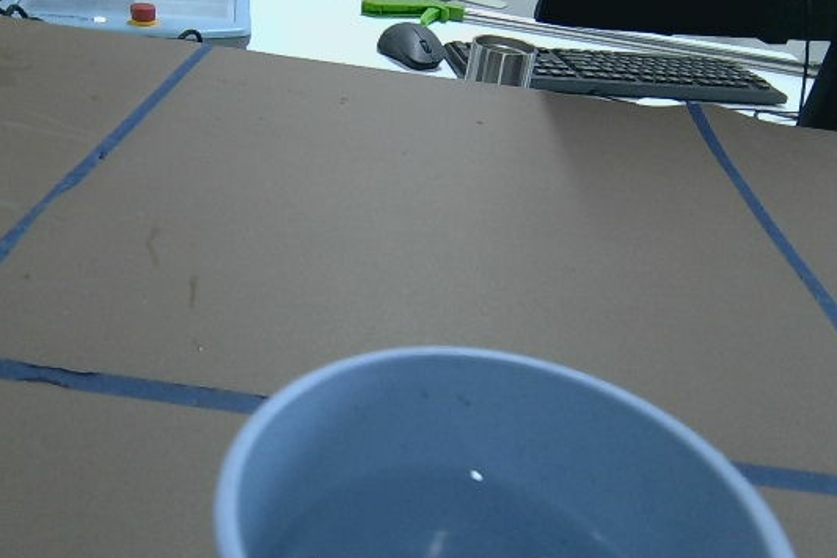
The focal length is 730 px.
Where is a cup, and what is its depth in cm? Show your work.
Location: (498, 58)
Edge pixels: (470, 56), (532, 65)
Size in pixels = sqrt((532 - 470)**2 + (65 - 56)**2) = 63 px
Actual size ~ 5.4 cm
Distance = focal length * actual size / size in pixels = 730 * 5.4 / 63 = 62.6 cm
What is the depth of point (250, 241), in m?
0.362
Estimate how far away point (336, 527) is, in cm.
19.3
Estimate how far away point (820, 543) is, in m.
0.245
